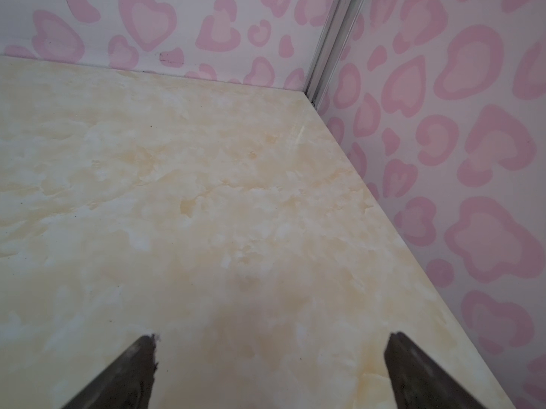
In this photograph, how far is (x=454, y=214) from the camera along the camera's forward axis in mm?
309

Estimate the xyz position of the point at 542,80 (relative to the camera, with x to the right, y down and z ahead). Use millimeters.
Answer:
(250, -109, 237)

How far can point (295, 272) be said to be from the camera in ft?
0.78

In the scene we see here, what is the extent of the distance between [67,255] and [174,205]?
3.47 inches

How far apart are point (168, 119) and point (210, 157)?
0.08 m

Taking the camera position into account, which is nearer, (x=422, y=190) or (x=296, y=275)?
(x=296, y=275)

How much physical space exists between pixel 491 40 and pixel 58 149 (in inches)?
17.88

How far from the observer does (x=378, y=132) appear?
1.308ft

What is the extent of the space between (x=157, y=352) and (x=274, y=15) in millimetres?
455

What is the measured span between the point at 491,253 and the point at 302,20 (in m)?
0.42

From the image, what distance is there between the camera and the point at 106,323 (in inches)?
6.69

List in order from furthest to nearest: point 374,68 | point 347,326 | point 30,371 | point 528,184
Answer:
point 374,68, point 528,184, point 347,326, point 30,371

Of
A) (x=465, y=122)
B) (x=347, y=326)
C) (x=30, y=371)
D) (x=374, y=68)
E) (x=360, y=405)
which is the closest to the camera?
(x=30, y=371)

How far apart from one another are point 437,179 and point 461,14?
0.581 ft

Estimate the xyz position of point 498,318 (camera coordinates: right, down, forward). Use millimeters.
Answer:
(245, 116, 275)

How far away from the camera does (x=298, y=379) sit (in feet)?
0.60

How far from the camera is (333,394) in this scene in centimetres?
18.3

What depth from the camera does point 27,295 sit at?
0.17 meters

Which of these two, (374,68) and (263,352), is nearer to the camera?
(263,352)

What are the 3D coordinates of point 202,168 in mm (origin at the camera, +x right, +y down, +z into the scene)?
(-80, -38, 284)

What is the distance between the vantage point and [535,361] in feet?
0.82

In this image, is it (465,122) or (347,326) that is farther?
(465,122)

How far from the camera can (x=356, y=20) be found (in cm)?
42.3
